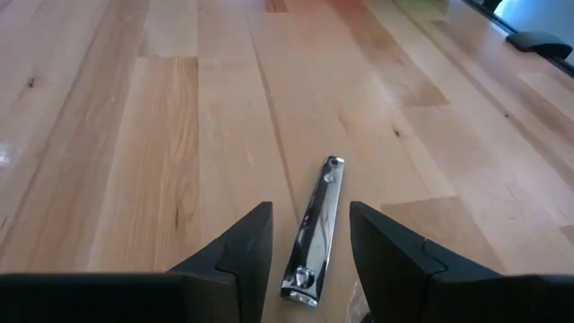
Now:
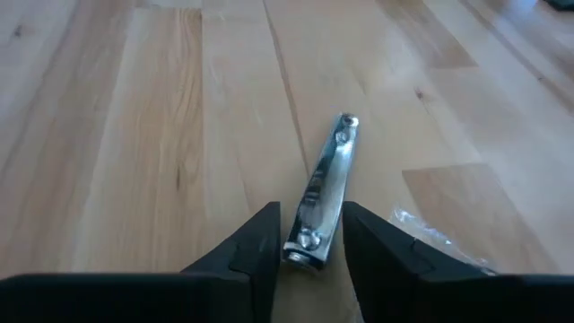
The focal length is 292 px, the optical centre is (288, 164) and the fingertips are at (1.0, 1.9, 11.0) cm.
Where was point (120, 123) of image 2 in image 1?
[124, 166]
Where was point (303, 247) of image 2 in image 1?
[298, 285]
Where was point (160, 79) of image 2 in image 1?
[159, 124]
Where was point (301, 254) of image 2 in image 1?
[297, 292]
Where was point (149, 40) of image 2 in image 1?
[149, 88]
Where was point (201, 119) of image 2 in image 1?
[197, 161]
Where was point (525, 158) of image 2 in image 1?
[493, 190]
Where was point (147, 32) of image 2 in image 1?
[148, 81]
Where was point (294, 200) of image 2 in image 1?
[288, 245]
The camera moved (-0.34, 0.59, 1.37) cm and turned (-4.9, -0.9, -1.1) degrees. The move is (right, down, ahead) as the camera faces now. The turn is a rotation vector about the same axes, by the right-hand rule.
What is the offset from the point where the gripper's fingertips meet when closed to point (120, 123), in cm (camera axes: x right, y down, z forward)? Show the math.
Match in image 1: (124, 166)
Lens distortion: small
Without the rotation = (124, 166) rotated by (4.9, 0.9, 1.1) degrees = (130, 138)
Shift in y = 138 - 123 = 15 px
Pixels from centre = 138 - 164 = -26 px
Depth = (focal length × move down - pixels from centre × move ahead) / shift = (292 × 0.59 - (-26) × 1.37) / 15 = (172.28 - (-35.62)) / 15 = 207.9 / 15 = 13.9 cm
Right of the camera = (x - centre x) × depth / focal length = (120 - 288) × 13.9 / 292 = -8.0 cm
Down from the camera = (y - centre y) × depth / focal length = (123 - 164) × 13.9 / 292 = -2.0 cm
Offset = (right, down, depth) - fingertips = (-8.0, -2.0, 13.9) - (1.0, 1.9, 11.0) = (-9.0, -3.9, 2.9) cm
Would the fingertips close on that exact spot? no
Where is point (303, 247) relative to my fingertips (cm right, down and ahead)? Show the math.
Match in image 1: (298, 285)
Lens distortion: small, but the shift is too small to rely on once the turn is undone
Depth by eye ≈ 9.6 cm
Right of the camera = (x - centre x) × depth / focal length = (303 - 288) × 9.6 / 292 = 0.5 cm
Down from the camera = (y - centre y) × depth / focal length = (247 - 164) × 9.6 / 292 = 2.7 cm
Offset = (right, down, depth) - fingertips = (0.5, 2.7, 9.6) - (1.0, 1.9, 11.0) = (-0.5, 0.8, -1.4) cm
Would the fingertips close on that exact spot? yes
